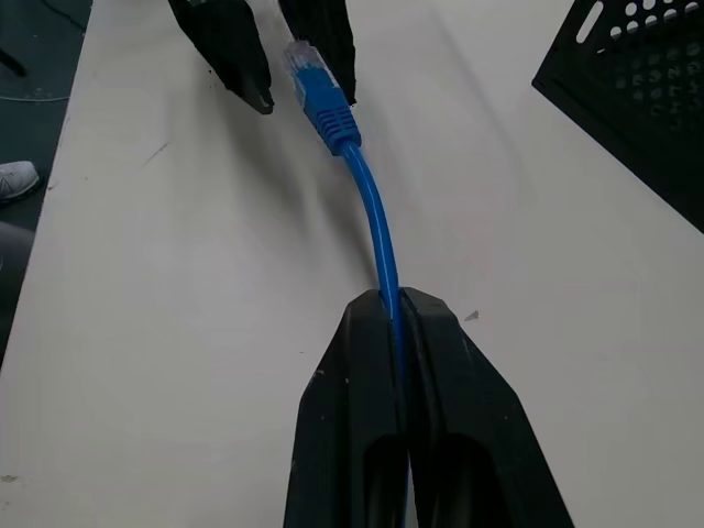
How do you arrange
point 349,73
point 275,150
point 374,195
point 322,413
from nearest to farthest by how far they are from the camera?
point 322,413 → point 374,195 → point 349,73 → point 275,150

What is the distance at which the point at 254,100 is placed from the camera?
0.139 metres

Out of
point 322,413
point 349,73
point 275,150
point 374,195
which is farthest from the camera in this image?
point 275,150

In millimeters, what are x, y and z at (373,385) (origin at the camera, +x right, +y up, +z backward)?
(4, -18, -66)

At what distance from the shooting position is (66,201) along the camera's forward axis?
0.180 meters

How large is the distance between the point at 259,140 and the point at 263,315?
3.55 inches

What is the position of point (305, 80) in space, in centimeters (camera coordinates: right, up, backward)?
(-1.3, 5.8, -13.6)

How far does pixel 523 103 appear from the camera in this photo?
23.6 cm

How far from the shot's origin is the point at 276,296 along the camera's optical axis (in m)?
0.165

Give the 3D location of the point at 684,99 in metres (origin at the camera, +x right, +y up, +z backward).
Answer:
(0.146, 0.071, -0.184)

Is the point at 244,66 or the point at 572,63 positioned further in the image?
the point at 572,63

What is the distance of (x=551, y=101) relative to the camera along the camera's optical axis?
0.232 metres

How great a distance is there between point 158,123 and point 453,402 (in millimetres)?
197

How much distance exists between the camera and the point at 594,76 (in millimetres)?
210

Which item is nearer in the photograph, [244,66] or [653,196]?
[244,66]

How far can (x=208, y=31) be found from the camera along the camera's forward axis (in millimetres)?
136

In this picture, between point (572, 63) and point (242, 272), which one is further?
point (572, 63)

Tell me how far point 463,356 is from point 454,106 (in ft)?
0.629

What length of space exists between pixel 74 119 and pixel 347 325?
196 millimetres

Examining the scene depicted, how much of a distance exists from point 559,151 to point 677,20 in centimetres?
6.7

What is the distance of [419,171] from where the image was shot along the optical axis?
0.665 ft

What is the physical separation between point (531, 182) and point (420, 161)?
55 millimetres

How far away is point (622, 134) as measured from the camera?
210 mm
